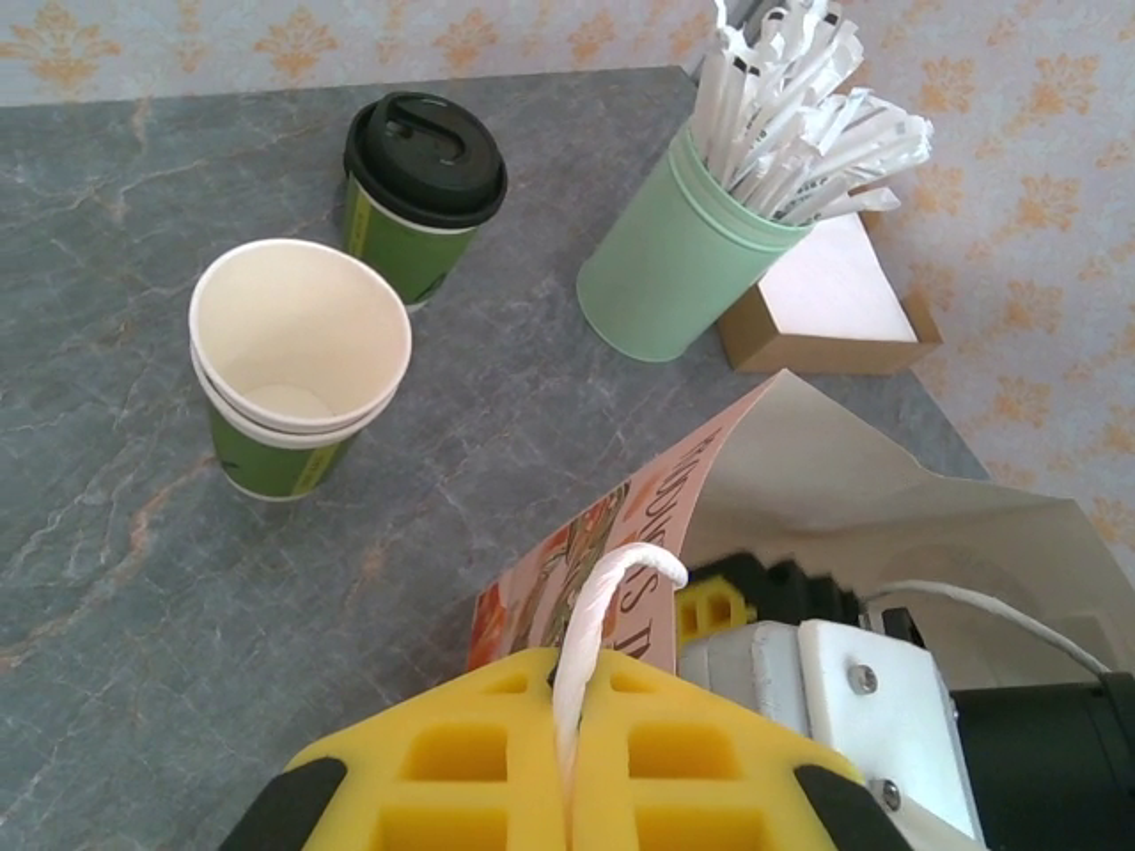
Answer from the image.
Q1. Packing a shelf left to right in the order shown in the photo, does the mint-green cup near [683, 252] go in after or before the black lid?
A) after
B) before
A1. A) after

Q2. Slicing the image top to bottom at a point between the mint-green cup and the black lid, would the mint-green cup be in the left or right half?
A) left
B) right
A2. B) right

